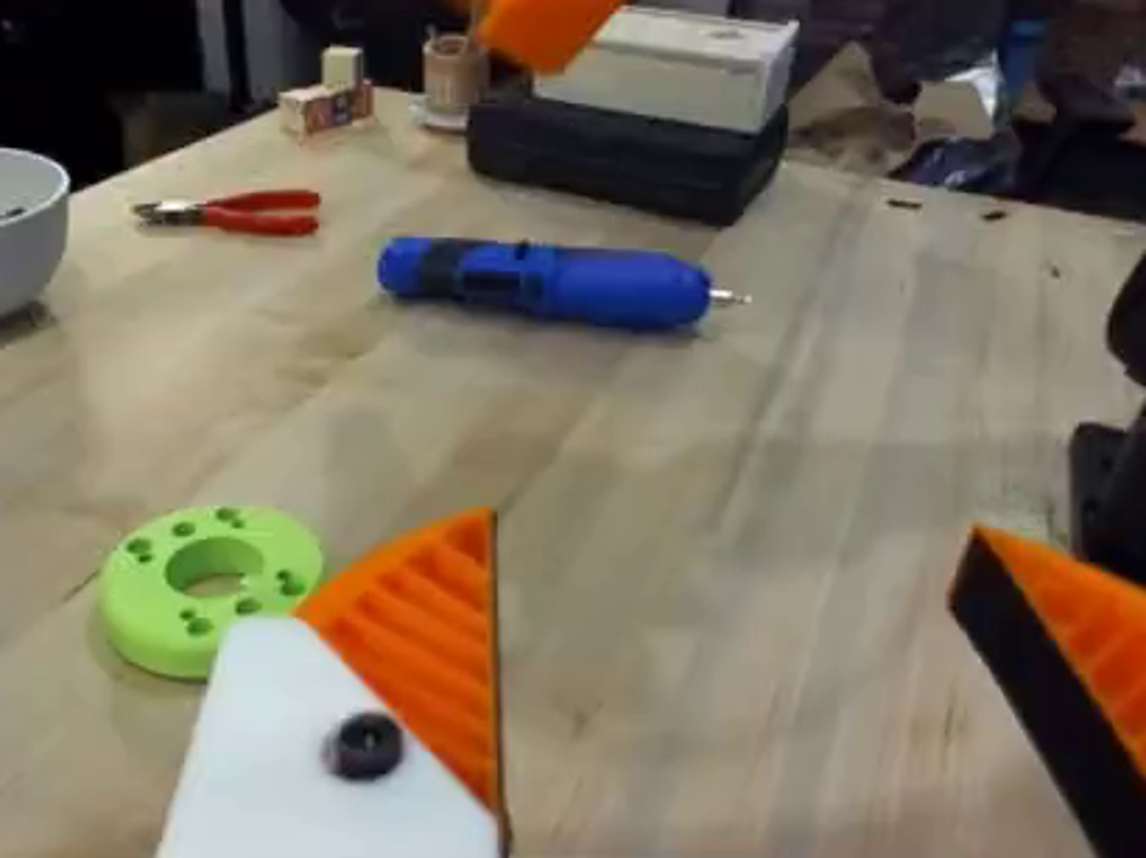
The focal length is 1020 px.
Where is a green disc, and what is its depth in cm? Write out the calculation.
Position in the image: (213, 565)
Edge pixels: (114, 648), (283, 514)
Apparent span = √((283 - 114)² + (648 - 514)²) = 216 px
True span ≈ 8.7 cm
Distance = focal length · true span / apparent span = 1020 · 8.7 / 216 = 41.1 cm
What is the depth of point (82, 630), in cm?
40.2
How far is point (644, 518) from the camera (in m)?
0.48
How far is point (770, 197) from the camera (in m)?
0.85
